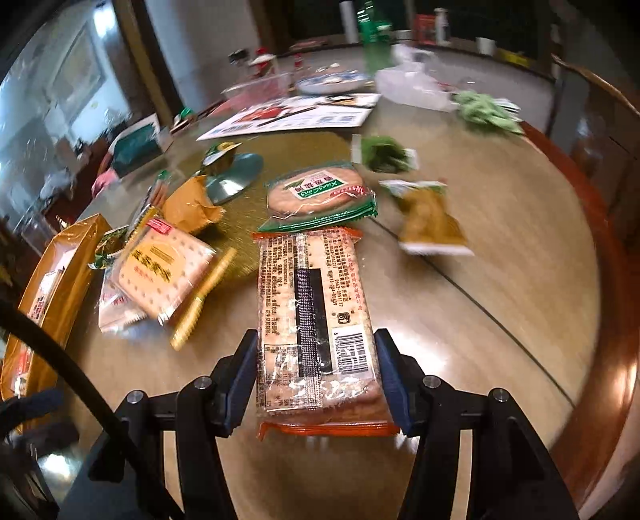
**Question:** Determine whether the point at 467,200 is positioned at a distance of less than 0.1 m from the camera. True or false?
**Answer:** false

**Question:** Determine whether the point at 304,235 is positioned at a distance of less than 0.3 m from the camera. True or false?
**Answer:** true

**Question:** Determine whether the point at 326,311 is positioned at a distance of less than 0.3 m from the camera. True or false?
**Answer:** true

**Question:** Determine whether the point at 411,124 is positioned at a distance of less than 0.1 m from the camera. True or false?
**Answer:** false

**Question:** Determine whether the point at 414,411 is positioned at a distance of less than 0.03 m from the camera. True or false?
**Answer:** false

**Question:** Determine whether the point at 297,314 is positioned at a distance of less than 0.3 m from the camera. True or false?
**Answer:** true

